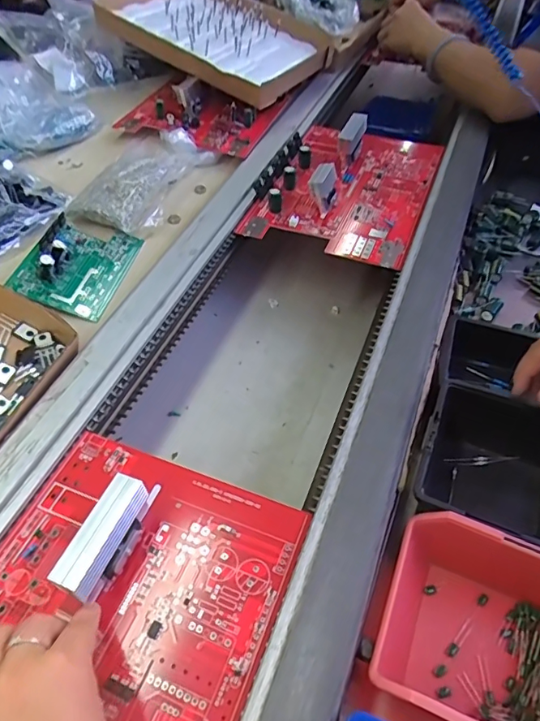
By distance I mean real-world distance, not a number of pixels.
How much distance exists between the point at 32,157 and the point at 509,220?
0.643 meters

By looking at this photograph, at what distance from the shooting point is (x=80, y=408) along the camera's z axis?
42.2cm

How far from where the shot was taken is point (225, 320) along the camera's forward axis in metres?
0.655

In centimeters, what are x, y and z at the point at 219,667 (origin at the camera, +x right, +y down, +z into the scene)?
(-3.1, 18.6, 30.5)

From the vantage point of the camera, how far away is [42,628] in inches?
11.17

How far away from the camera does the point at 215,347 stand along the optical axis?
24.84 inches

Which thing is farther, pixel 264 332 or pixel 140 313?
pixel 264 332

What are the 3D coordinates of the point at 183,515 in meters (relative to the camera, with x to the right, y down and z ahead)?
(-0.063, 0.113, 0.369)

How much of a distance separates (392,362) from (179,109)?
52.5cm

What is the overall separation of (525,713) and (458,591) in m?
0.078

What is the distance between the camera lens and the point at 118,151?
68.9 centimetres

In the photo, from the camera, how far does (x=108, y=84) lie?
0.799 metres

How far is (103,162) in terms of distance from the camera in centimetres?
67.2

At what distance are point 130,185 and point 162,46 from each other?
0.290 m

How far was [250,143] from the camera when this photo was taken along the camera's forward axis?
718 millimetres

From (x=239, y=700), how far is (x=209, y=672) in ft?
0.077

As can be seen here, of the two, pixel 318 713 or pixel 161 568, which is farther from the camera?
pixel 161 568

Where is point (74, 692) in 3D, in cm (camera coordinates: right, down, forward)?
(-9.4, 16.0, 24.2)

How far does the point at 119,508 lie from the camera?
1.082ft

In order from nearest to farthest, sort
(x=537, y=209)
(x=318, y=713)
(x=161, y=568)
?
(x=318, y=713) < (x=161, y=568) < (x=537, y=209)

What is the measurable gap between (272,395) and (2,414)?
0.899 ft

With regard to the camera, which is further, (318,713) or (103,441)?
(103,441)

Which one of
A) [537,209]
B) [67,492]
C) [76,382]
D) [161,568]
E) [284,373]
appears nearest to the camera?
[161,568]
